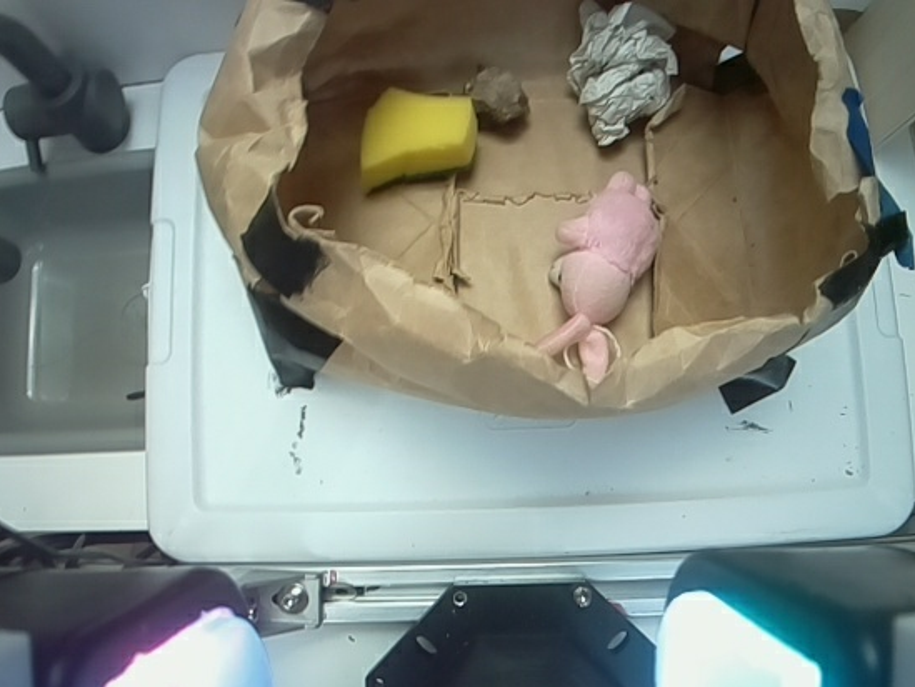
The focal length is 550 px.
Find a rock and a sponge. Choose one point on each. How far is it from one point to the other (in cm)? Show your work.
Rock: pixel (500, 97), depth: about 27.5 cm
Sponge: pixel (419, 135), depth: about 26.6 cm
Offset in the image plane: about 4.8 cm
Depth offset = 27.5 - 26.6 = 0.9 cm
Straight-line distance = sqrt(offset in the image plane^2 + depth offset^2) = sqrt(4.8^2 + 0.9^2) = 4.9 cm
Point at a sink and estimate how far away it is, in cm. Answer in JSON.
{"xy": [35, 315], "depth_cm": 37.0}
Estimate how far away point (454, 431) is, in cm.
28.6
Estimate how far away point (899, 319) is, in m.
0.284
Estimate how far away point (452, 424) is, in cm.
28.6
